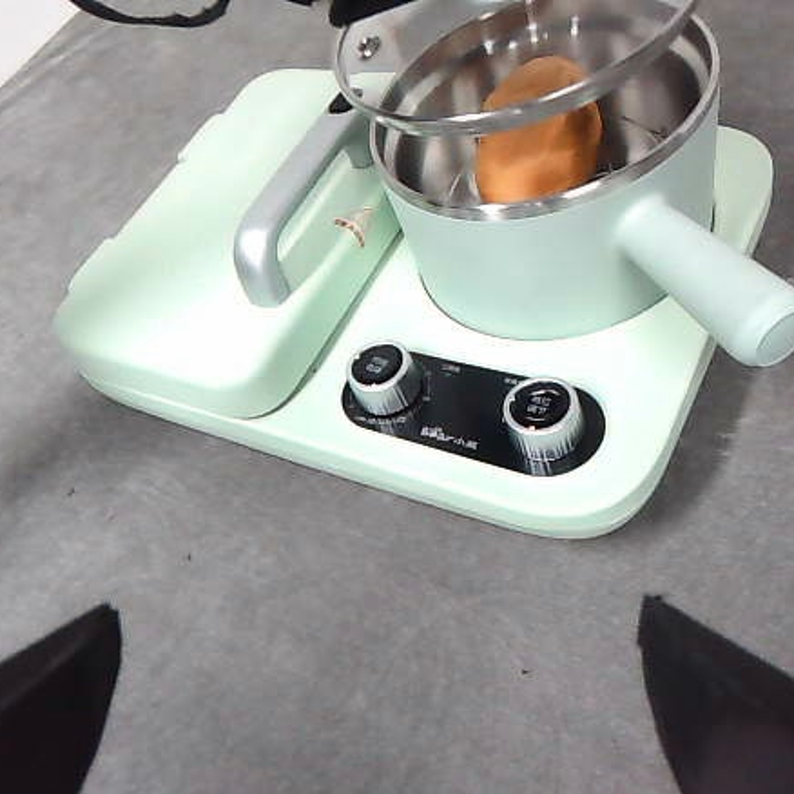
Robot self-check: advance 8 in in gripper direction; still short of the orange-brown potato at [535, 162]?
yes
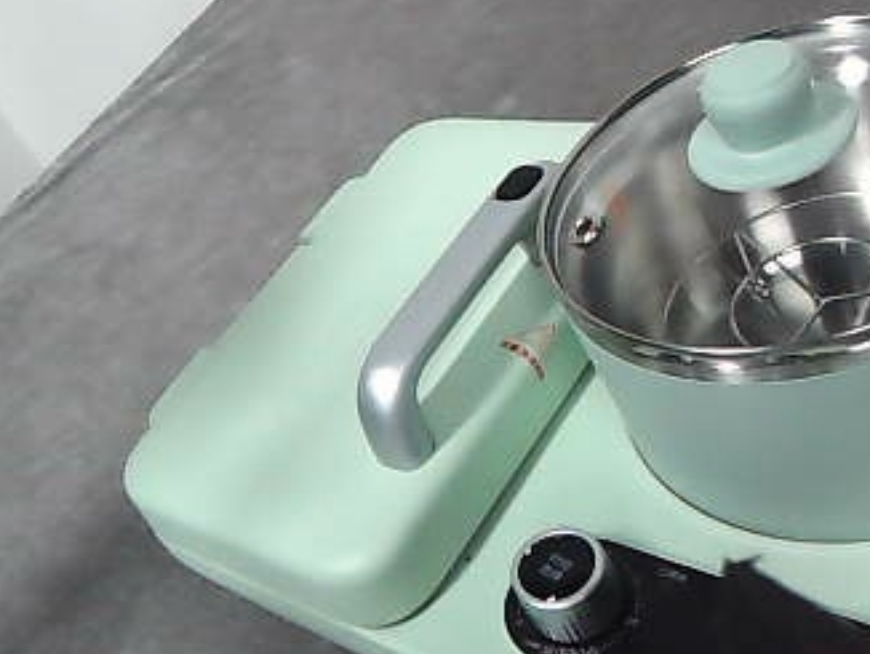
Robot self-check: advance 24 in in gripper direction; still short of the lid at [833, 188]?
no
